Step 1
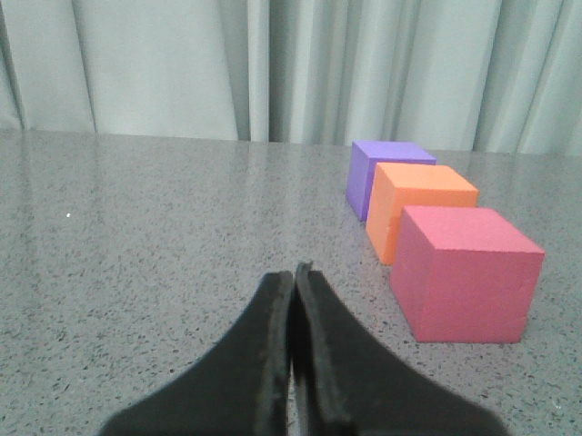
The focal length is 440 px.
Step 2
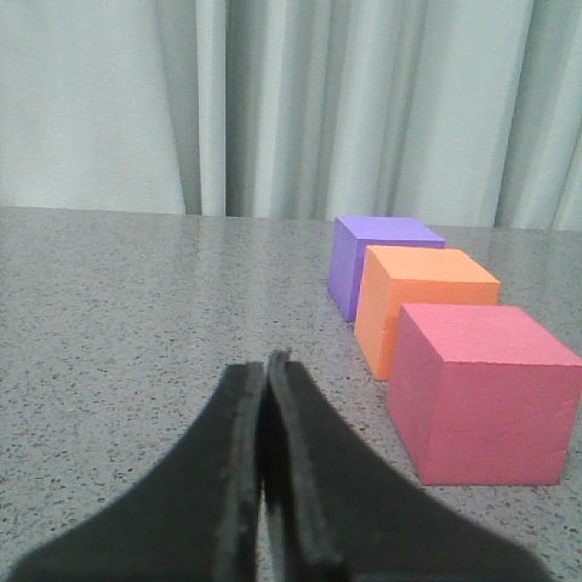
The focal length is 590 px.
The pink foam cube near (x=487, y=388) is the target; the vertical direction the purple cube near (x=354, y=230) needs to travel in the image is down.
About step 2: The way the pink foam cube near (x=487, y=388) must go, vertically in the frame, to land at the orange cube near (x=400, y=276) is up.
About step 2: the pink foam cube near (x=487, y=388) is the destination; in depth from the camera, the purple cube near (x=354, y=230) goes closer
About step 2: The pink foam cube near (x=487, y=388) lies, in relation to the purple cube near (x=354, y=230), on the right side of it in the image.
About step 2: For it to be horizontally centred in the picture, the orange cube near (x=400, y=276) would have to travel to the left.
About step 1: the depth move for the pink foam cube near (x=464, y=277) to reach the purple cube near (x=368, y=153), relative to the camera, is farther
